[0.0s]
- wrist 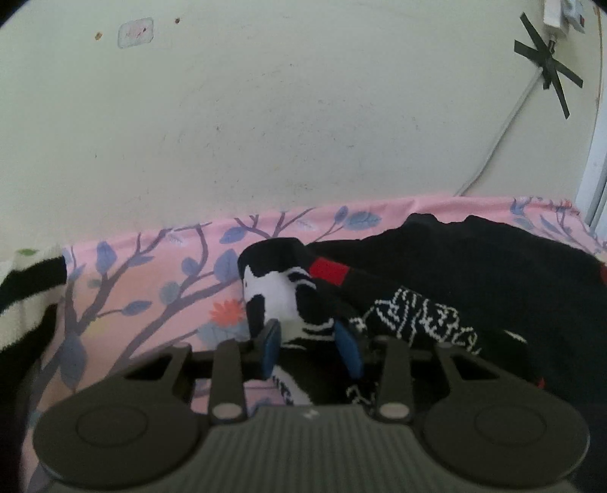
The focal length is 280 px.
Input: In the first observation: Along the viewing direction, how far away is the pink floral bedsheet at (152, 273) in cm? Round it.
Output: Somewhere near 23 centimeters.
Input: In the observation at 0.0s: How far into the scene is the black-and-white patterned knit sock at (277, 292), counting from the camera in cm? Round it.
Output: Estimated at 17 centimeters.
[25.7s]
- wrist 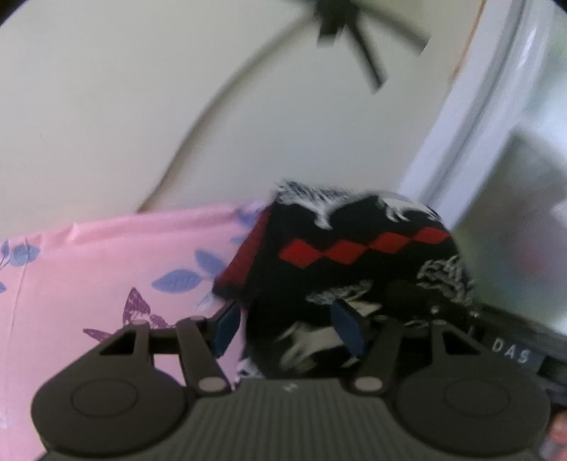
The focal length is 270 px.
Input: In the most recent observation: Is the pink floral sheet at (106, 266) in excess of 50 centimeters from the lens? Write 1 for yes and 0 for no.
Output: 0
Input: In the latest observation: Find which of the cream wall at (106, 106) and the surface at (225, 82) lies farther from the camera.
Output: The surface at (225, 82) is more distant.
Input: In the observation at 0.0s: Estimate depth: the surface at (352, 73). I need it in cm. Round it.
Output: It's about 22 centimeters away.
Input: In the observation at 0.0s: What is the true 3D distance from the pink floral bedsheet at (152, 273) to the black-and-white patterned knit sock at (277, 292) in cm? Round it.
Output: Straight line: 14 centimeters.
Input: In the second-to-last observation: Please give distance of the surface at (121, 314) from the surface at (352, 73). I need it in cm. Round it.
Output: approx 29 centimeters
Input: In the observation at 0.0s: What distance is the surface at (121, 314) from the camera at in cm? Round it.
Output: Roughly 19 centimeters from the viewpoint.
